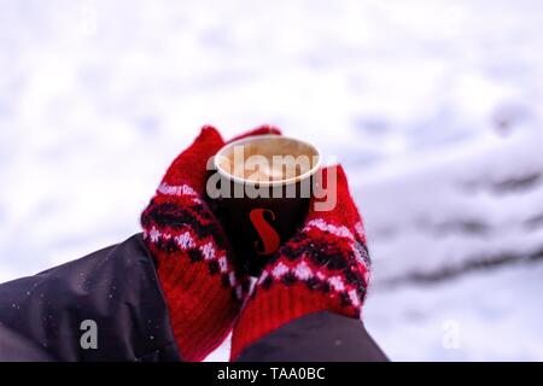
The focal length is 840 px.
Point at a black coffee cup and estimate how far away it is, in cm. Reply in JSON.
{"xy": [263, 193], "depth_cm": 60.0}
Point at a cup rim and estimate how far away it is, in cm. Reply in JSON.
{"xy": [267, 182], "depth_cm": 59.7}
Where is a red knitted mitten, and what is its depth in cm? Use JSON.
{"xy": [310, 270], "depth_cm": 57.8}
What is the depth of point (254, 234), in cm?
63.0
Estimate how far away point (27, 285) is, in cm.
60.7
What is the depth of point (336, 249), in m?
0.597
